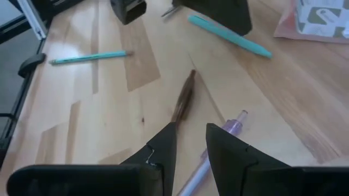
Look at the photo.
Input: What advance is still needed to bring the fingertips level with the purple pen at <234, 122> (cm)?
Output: 4.5cm
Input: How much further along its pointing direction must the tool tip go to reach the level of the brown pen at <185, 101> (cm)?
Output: 7.6cm
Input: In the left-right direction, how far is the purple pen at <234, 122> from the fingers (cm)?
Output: Right by 4.2cm
